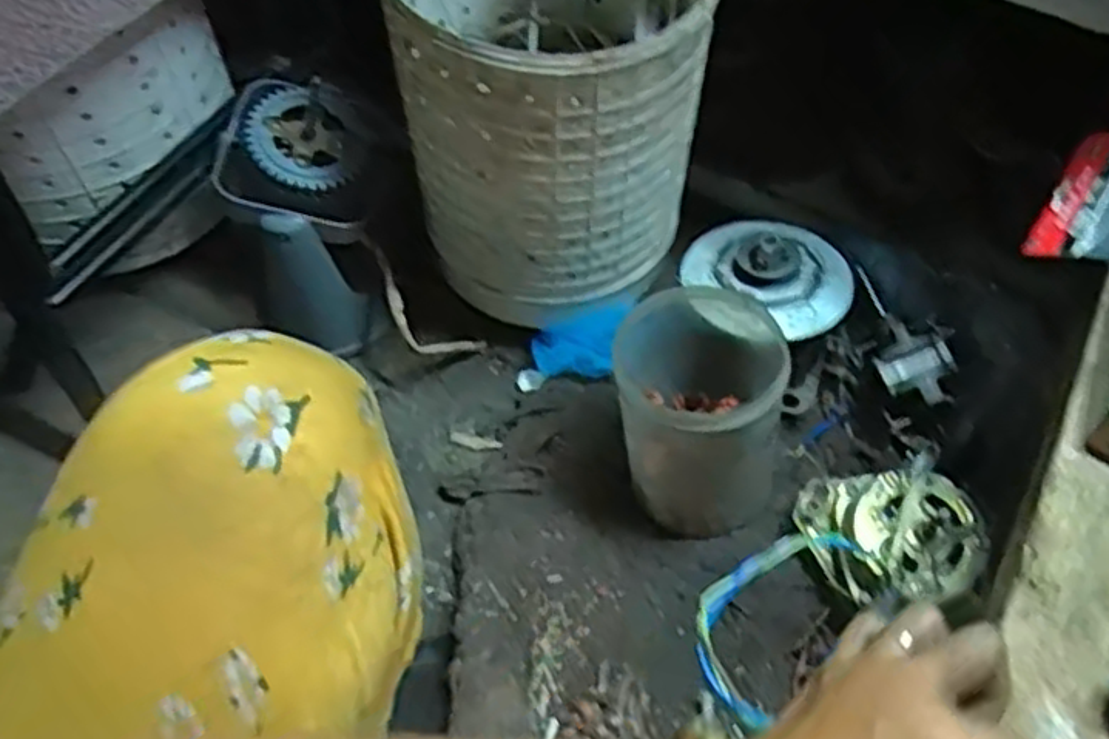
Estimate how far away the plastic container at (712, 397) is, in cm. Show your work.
Edge pixels: (697, 285), (697, 539)
True span: about 21.6 cm
Span in pixels = 539 - 285 = 254 px
Focal length: about 950 px
Depth = focal length * true span / span in pixels = 950 * 21.6 / 254 = 80.8 cm
